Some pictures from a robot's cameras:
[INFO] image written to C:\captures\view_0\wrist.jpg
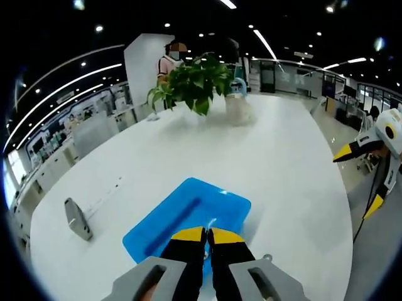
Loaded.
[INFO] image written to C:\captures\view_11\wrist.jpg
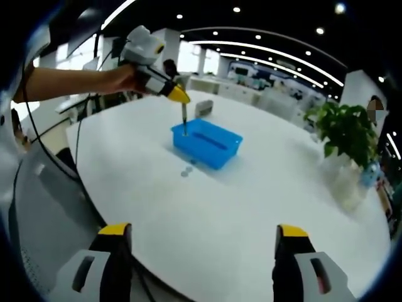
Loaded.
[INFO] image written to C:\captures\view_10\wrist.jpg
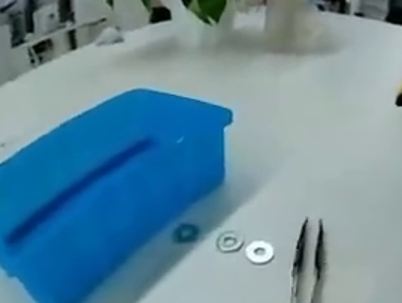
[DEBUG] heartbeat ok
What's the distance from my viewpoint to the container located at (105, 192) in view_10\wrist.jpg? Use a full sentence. The scene depth at the container located at (105, 192) in view_10\wrist.jpg is 16 cm.
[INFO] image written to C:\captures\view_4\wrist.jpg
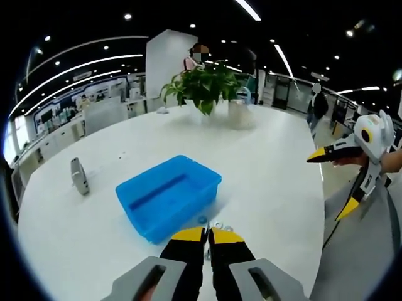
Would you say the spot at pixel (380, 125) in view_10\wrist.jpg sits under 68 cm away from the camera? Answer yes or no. Yes
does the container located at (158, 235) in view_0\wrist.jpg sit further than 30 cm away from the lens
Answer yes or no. No
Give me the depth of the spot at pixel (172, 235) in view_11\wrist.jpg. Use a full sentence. The scene depth at the spot at pixel (172, 235) in view_11\wrist.jpg is 18 cm.
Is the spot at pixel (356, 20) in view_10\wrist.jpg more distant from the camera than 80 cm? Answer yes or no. Yes
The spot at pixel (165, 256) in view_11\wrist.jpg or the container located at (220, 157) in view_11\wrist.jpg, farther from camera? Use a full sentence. Of the pair the spot at pixel (165, 256) in view_11\wrist.jpg and the container located at (220, 157) in view_11\wrist.jpg, the one farther out is the container located at (220, 157) in view_11\wrist.jpg.
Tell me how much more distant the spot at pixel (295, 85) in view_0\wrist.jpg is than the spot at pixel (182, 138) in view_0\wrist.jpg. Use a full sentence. Relative to the spot at pixel (182, 138) in view_0\wrist.jpg, the spot at pixel (295, 85) in view_0\wrist.jpg is further back by 348 cm.
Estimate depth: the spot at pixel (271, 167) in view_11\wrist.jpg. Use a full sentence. Relative to the camera, the spot at pixel (271, 167) in view_11\wrist.jpg sits at a depth of 35 cm.
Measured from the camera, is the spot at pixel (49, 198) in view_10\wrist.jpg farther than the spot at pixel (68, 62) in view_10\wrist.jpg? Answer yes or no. No
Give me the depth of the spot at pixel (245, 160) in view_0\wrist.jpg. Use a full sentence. The camera is separated from the spot at pixel (245, 160) in view_0\wrist.jpg by 35 cm.
